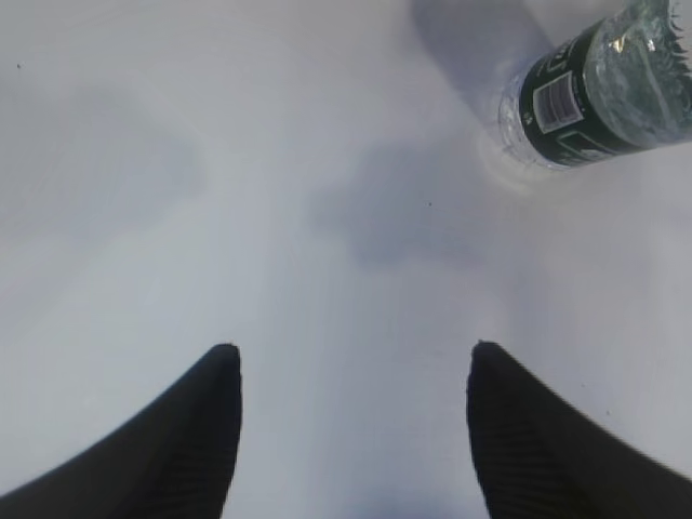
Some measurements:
Looking at this photo, what's the depth of the spot at (637, 81)? Tell me briefly.
Looks like 18.7 centimetres.
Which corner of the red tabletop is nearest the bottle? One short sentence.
The tabletop is whitish-grey, not red, and the bottle is by its top right in the view.
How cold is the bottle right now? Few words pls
Can't tell from a photo
Is it the spot at (184, 78) or the bottle at pixel (607, 92) that's farther from the camera? Answer in a sentence.
The spot at (184, 78) is further away.
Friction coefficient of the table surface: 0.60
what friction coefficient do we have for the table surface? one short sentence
The table surface's friction coefficient is 0.60.
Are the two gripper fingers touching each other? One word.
No
